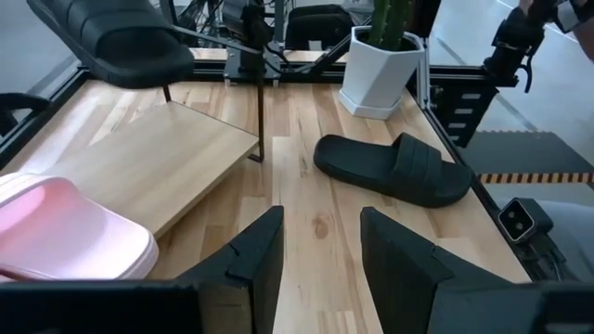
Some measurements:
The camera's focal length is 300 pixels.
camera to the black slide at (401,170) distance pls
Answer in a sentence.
Its depth is about 43.3 cm.
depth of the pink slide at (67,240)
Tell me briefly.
28.8 cm, roughly.
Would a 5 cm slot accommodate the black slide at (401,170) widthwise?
no
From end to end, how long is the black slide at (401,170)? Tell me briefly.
Best guess, 23.8 cm.
